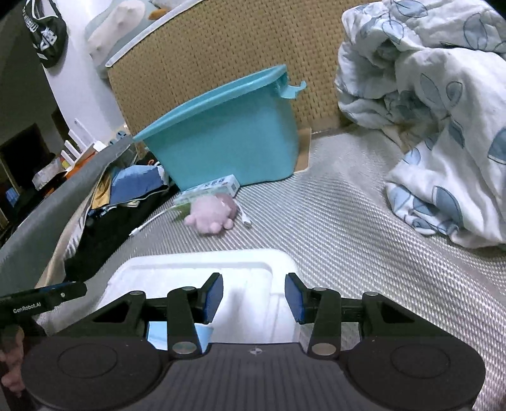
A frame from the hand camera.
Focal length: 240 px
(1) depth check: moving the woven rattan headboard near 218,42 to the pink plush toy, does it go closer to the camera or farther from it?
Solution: Closer.
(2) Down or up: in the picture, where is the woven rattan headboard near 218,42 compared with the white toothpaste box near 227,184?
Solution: Up.
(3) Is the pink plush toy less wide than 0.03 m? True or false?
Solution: False.
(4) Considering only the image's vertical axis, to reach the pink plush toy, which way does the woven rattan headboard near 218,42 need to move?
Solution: Down.
